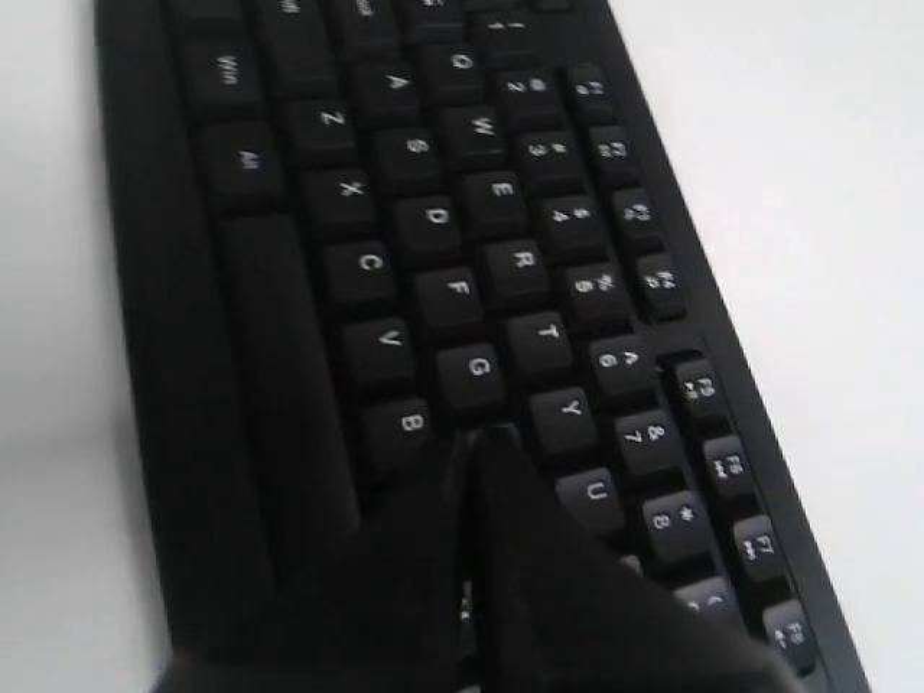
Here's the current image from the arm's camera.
Tell me how the hand must move, in its own frame, to be at the letter keys located at 477,368. Give it in cm.
0.3 right, 0.5 up, 4.8 forward
